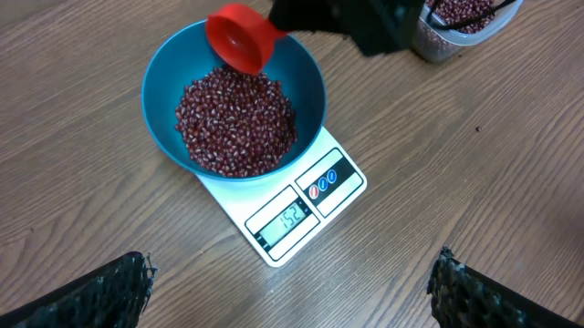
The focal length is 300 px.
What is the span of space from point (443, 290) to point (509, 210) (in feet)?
1.258

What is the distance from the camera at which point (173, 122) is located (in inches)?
11.97

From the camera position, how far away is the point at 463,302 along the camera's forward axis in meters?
0.080

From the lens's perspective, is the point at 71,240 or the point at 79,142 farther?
the point at 79,142

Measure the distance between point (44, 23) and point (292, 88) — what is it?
333mm

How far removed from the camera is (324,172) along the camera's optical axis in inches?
13.64

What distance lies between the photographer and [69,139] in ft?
1.108

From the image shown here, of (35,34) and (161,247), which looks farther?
(35,34)

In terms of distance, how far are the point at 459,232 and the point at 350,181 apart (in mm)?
156

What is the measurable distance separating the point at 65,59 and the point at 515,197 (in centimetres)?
60.8

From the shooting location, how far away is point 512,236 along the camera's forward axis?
37.8 cm

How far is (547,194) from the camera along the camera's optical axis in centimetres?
40.3

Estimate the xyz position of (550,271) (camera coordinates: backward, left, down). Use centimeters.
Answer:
(-37.2, -32.7, 13.5)

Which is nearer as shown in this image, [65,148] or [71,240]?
[71,240]

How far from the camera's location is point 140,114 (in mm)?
357

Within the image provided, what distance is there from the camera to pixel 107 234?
31.5cm

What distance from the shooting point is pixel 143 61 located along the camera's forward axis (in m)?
0.378

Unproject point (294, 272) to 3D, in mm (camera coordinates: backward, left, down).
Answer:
(-329, -1, 120)

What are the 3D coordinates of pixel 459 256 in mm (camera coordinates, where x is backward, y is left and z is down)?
(-361, -204, 112)

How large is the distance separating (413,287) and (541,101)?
0.353 m

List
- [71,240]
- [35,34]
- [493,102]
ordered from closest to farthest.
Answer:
[71,240], [35,34], [493,102]

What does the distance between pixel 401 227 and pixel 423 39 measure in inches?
9.97

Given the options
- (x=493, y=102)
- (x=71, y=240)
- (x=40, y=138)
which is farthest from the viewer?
(x=493, y=102)
